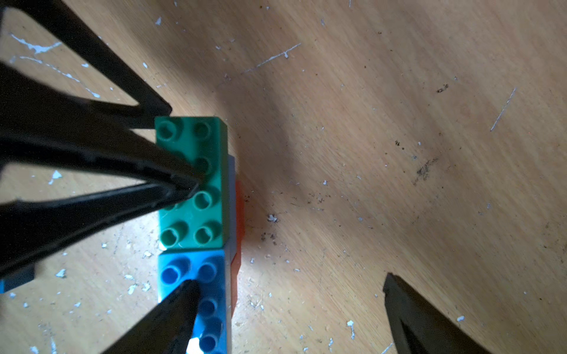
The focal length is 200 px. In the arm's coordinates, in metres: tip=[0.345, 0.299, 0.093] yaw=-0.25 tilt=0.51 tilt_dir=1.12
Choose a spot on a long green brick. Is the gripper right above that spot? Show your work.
Long green brick: at (211, 147)
Where the gripper would land: (277, 239)
Error right in the image ≈ -0.036 m
Error up in the image ≈ 0.063 m
Image right, in the arm's axes = (cos(yaw), sin(yaw)) = (cos(-0.25), sin(-0.25)) = (0.969, -0.247)
Image up, in the arm's axes = (-sin(yaw), cos(yaw)) = (0.247, 0.969)
Move = error right × image right + error up × image up = -0.036 × (0.969, -0.247) + 0.063 × (0.247, 0.969) = (-0.019, 0.070) m
New position = tip + move = (0.345, 0.299) + (-0.019, 0.070) = (0.326, 0.369) m
Distance to move = √((-0.019)² + 0.070²) = 0.073 m
Lined up (within 0.02 m)? 0.073 ≥ 0.02, so no
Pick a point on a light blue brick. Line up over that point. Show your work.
Light blue brick: at (184, 266)
Where the gripper would land: (277, 239)
Error right in the image ≈ -0.048 m
Error up in the image ≈ 0.010 m (as if seen from straight overhead; perspective puts the point's pixel below the landing spot)
Image right, in the arm's axes = (cos(yaw), sin(yaw)) = (cos(-0.25), sin(-0.25)) = (0.969, -0.247)
Image up, in the arm's axes = (-sin(yaw), cos(yaw)) = (0.247, 0.969)
Move = error right × image right + error up × image up = -0.048 × (0.969, -0.247) + 0.010 × (0.247, 0.969) = (-0.044, 0.022) m
New position = tip + move = (0.345, 0.299) + (-0.044, 0.022) = (0.301, 0.321) m
Distance to move = √((-0.044)² + 0.022²) = 0.049 m
Already lined up (within 0.02 m)? 0.049 ≥ 0.02, so no
